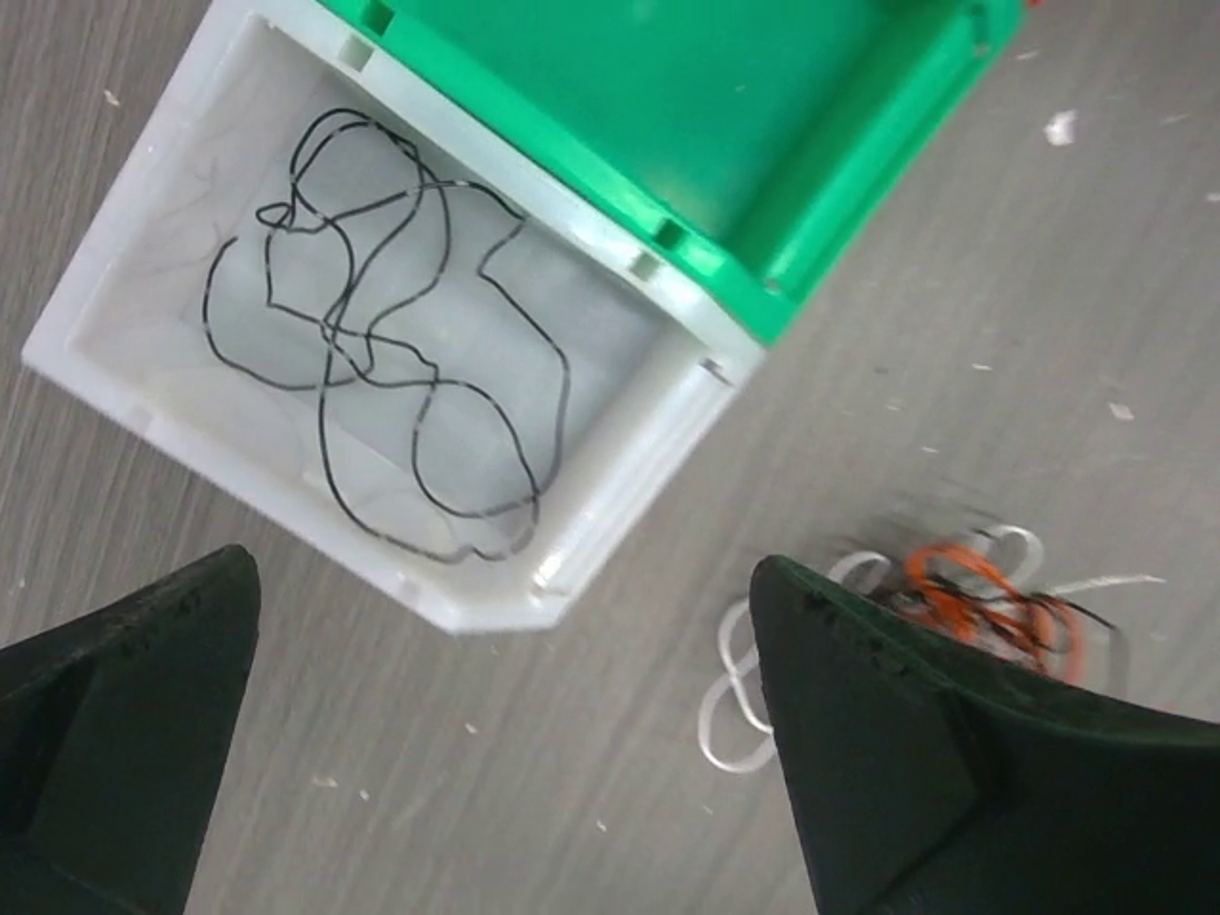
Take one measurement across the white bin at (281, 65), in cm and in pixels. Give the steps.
Physical span ≈ 18.2 cm
Edge pixels: (131, 156), (654, 495)
Span in pixels = √((654 − 131)² + (495 − 156)²) = 623 px
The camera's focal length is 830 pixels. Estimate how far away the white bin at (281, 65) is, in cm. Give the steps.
Distance = focal length × physical span / span in pixels = 830 × 18.2 / 623 = 24.2 cm
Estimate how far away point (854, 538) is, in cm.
31.8
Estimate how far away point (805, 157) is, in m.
0.26
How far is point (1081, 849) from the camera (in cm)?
6.2
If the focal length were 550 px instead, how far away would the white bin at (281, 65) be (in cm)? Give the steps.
Distance = focal length × physical span / span in pixels = 550 × 18.2 / 623 = 16.1 cm
